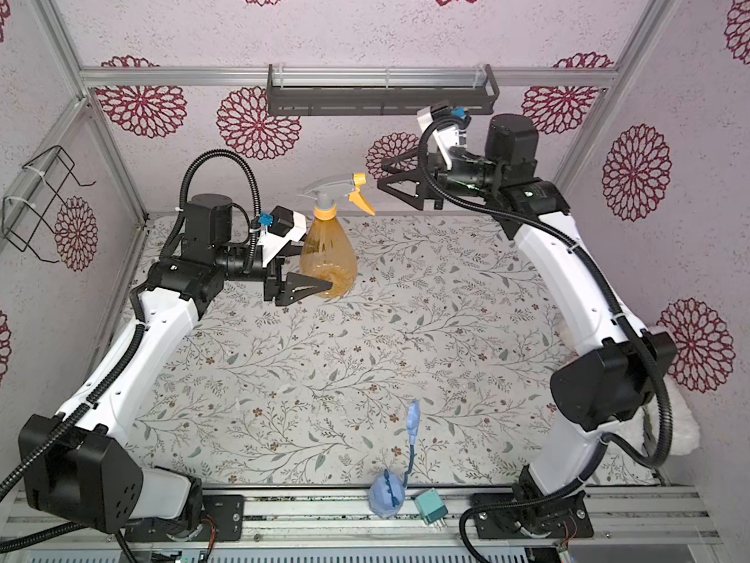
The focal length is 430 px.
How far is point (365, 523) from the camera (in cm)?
76.3
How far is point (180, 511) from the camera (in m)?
0.64
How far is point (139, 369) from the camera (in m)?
0.46
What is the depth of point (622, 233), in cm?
98.1
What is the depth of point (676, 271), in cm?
82.7
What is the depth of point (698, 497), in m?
0.78
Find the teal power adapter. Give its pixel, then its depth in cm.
(434, 509), 74.5 cm
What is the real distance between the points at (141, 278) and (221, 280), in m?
0.60
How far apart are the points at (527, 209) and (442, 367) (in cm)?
48.9
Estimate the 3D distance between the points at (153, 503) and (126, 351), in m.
0.24
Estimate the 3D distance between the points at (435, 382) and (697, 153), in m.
0.65
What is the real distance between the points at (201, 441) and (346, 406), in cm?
29.7
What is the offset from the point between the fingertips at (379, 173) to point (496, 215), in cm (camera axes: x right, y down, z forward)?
15.3, 7.5, -8.8
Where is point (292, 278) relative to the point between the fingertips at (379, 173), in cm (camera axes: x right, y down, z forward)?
-13.3, 16.3, -7.5
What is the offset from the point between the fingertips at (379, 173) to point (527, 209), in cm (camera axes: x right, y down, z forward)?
17.9, 7.1, -12.2
